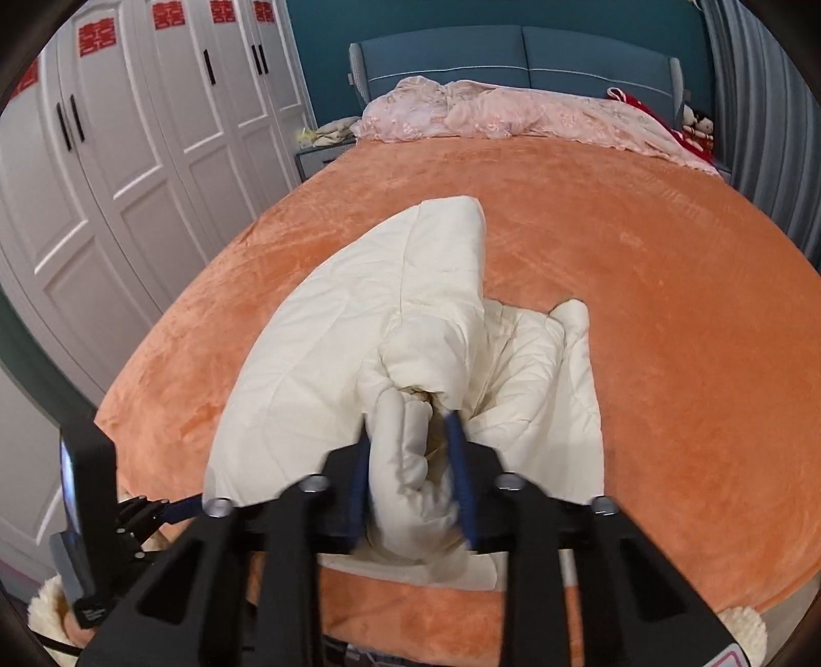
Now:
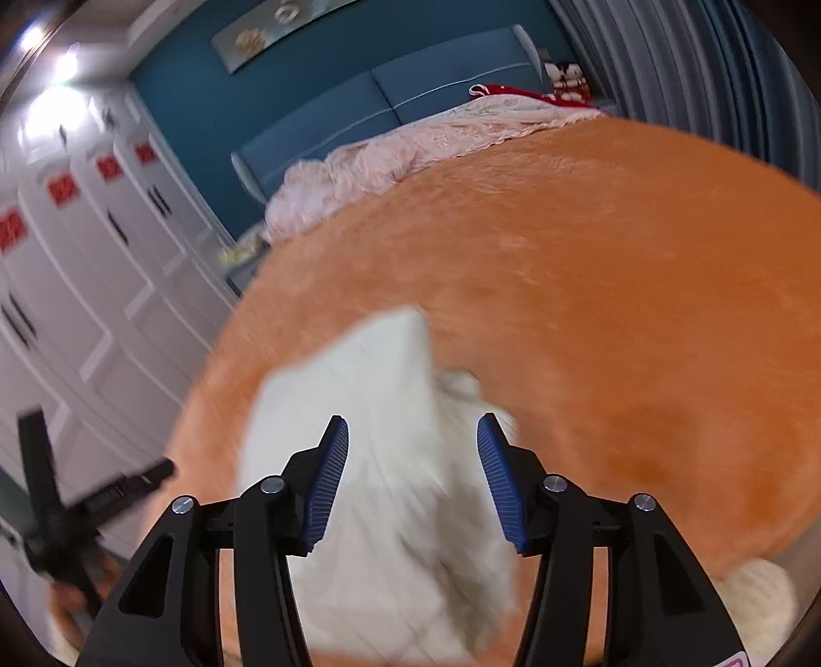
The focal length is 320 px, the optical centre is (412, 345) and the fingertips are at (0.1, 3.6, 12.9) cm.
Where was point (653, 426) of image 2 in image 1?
[720, 454]
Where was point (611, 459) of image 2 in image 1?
[688, 469]
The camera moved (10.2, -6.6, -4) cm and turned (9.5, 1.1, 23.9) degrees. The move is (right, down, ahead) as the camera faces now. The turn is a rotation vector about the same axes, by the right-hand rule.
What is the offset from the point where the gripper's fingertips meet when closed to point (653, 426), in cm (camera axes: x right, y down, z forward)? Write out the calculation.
In image 1: (720, 454)
Lens distortion: too large to triangulate
Estimated depth ≈ 21.3 cm
Right of the camera ≈ 21.1 cm
Down from the camera ≈ 7.1 cm
From the fingertips = (right, down, depth) − fingertips = (21.1, 7.1, 21.3) − (0.1, 3.6, 12.9) = (21.0, 3.5, 8.4) cm
Is that point where the fingertips would close? no
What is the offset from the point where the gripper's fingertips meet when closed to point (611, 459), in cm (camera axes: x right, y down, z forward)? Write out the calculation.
In image 1: (688, 469)
Lens distortion: too large to triangulate
Estimated depth ≈ 21.6 cm
Right of the camera ≈ 16.6 cm
Down from the camera ≈ 9.6 cm
From the fingertips = (right, down, depth) − fingertips = (16.6, 9.6, 21.6) − (0.1, 3.6, 12.9) = (16.5, 6.0, 8.7) cm
Is that point where the fingertips would close? no
